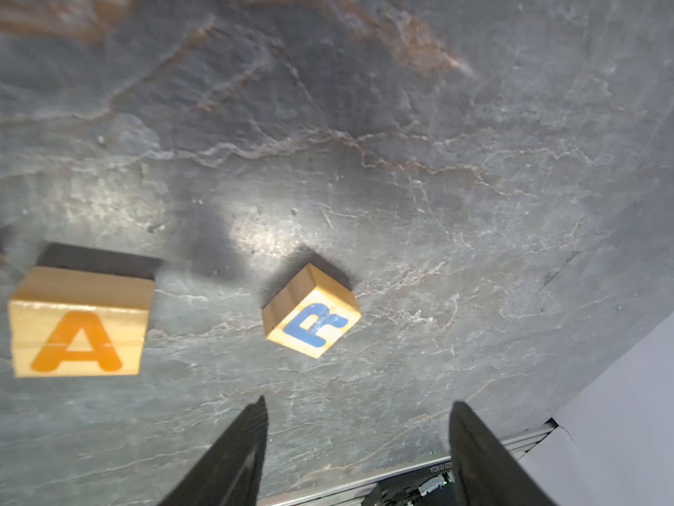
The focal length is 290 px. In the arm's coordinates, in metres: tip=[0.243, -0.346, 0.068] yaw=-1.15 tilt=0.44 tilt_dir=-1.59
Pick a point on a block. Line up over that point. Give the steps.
Block: at (313, 311)
Spot straight below the gripper: (316, 333)
Gap right in the image ≈ 0.001 m
Gap up in the image ≈ 0.012 m
Image right, in the arm's axes = (cos(yaw), sin(yaw)) = (cos(-1.15), sin(-1.15)) = (0.408, -0.913)
Image up, in the arm's axes = (-sin(yaw), cos(yaw)) = (0.913, 0.408)
Move = gap right × image right + gap up × image up = 0.001 × (0.408, -0.913) + 0.012 × (0.913, 0.408) = (0.011, 0.004) m
New position = tip + move = (0.243, -0.346) + (0.011, 0.004) = (0.254, -0.342) m
Distance to move = √(0.011² + 0.004²) = 0.012 m
Lined up already (within 0.02 m)? 0.012 < 0.02, so yes
